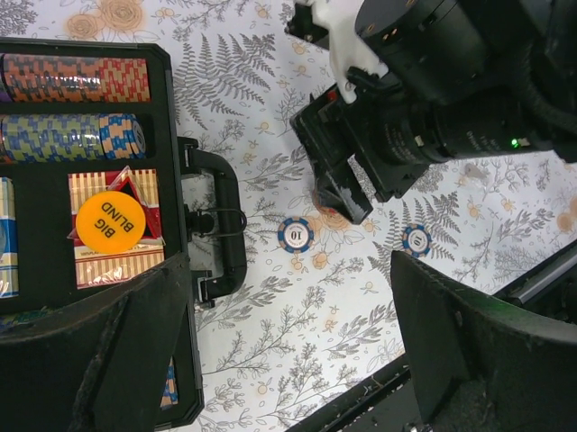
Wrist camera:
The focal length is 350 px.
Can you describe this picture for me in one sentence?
Seen from above, a black robotic gripper hovers over a white surface patterned with ferns and flowers, where a couple of blue poker chips lie beside an open black case holding rows of chips, cards and an orange "BIG BLIND" button.

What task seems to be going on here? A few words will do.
Picking up loose poker chips

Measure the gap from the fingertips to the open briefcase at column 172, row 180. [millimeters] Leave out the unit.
196

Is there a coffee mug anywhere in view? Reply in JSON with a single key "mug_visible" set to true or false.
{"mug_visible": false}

